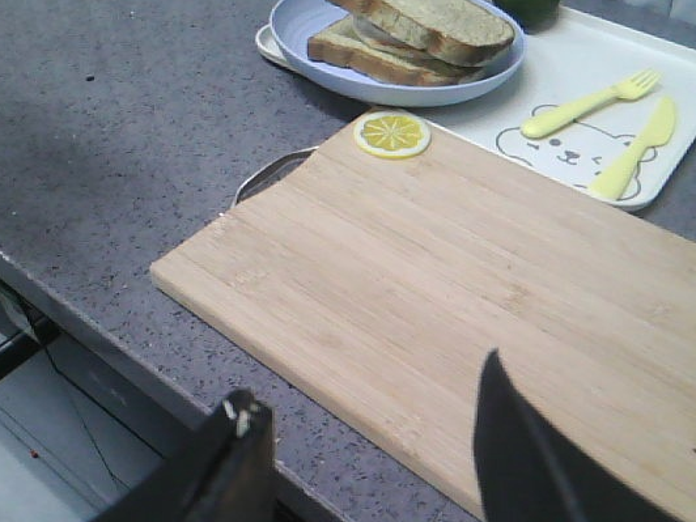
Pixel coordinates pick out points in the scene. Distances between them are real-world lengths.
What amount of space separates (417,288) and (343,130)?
0.542 feet

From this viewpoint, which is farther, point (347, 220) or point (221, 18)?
point (221, 18)

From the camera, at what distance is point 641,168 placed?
491mm

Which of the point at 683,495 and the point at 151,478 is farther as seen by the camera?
the point at 683,495

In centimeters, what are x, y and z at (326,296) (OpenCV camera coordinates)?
(-1.3, 2.1, 37.8)

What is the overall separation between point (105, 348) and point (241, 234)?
0.105 meters

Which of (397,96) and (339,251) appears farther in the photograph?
(397,96)

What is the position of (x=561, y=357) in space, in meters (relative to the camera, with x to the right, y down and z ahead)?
(0.117, 0.053, 0.351)

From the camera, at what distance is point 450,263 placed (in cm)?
39.9

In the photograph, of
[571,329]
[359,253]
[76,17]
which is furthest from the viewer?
[76,17]

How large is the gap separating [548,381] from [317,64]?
347mm

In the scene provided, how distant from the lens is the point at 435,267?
15.63 inches

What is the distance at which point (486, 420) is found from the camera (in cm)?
9.9

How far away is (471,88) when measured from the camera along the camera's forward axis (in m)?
0.500

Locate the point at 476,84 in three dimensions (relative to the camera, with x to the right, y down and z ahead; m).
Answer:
(0.099, -0.136, 0.496)

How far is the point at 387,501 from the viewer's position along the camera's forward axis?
312mm

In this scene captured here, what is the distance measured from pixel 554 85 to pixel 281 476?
0.540 m

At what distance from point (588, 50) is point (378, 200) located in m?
0.320

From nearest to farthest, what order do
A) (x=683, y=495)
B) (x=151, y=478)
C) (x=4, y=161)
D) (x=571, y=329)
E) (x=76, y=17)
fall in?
1. (x=151, y=478)
2. (x=683, y=495)
3. (x=571, y=329)
4. (x=4, y=161)
5. (x=76, y=17)

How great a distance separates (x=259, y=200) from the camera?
1.422 ft

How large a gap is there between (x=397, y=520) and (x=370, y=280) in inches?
5.42

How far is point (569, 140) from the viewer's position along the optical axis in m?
0.515

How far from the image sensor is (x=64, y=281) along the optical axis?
40.3 cm
